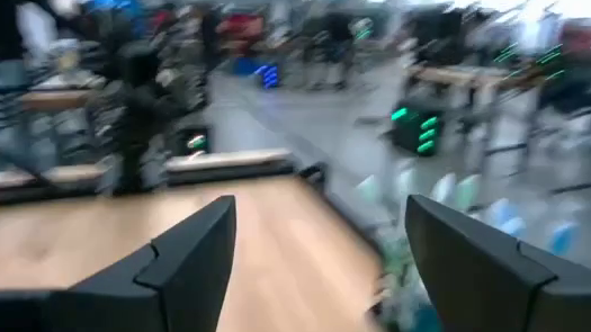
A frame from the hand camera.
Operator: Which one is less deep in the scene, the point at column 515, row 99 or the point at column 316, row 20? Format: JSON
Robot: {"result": "point at column 515, row 99"}
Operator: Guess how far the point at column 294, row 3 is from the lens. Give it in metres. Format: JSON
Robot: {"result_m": 5.89}
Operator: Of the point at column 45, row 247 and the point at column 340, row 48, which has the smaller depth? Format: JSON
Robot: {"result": "point at column 45, row 247"}
